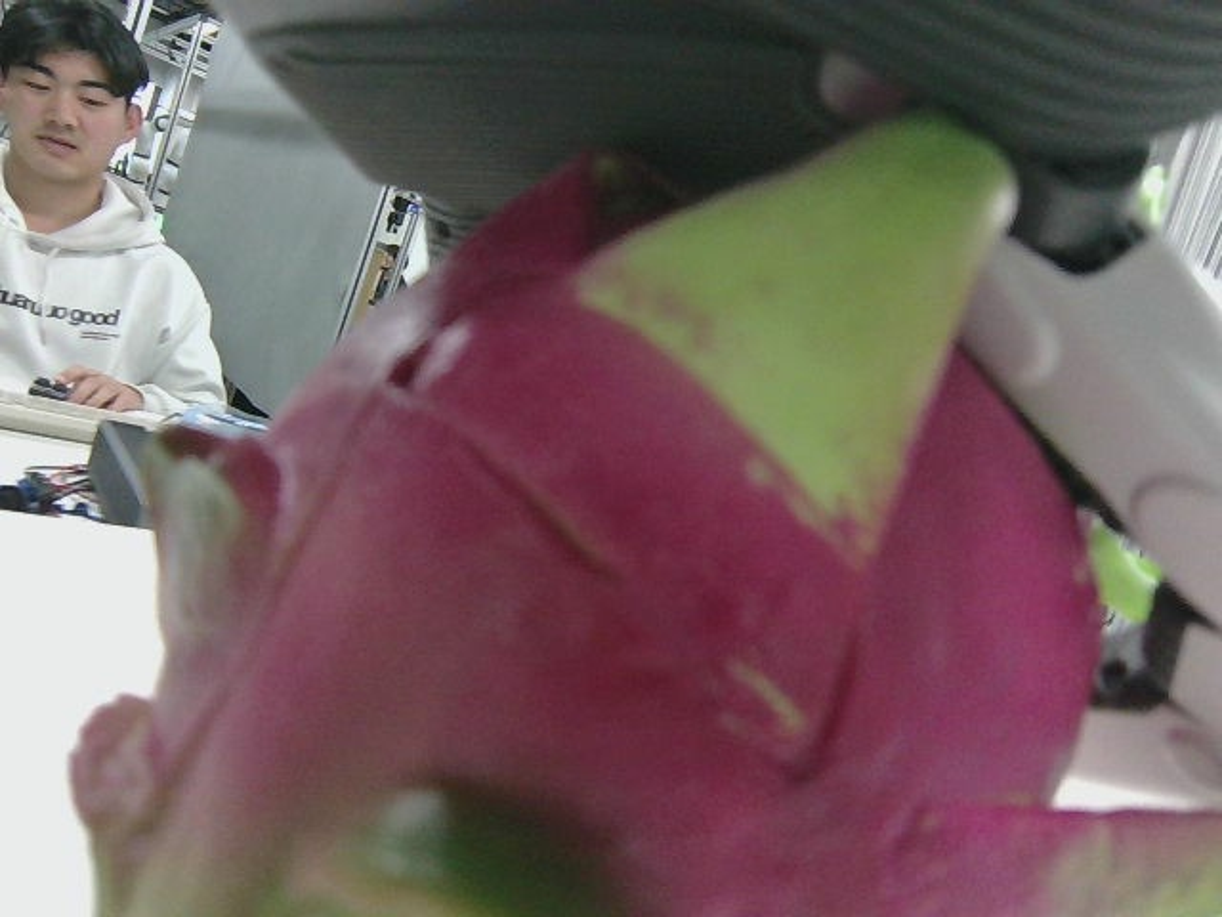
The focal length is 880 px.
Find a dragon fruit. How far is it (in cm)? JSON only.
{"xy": [646, 581], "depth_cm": 6.9}
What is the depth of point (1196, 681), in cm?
9.3
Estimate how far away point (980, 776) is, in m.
0.081
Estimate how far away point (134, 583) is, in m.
0.511
